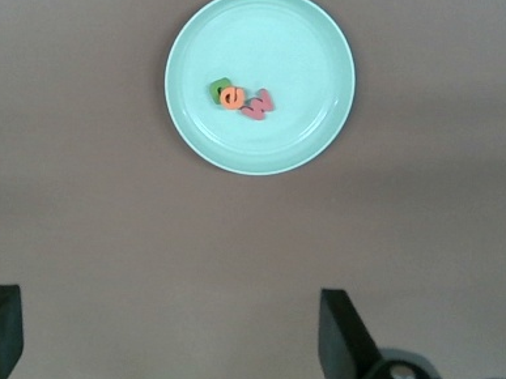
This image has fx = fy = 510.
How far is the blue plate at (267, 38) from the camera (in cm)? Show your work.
Real size ≈ 19.8 cm
Edge pixels: (165, 81), (354, 81)
Size in the image = 354 - 165 = 189 px
Depth = focal length × real size / size in the image = 510 × 19.8 / 189 = 53.4 cm
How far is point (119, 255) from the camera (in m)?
0.604
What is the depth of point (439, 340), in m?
0.621
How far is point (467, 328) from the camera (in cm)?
61.6
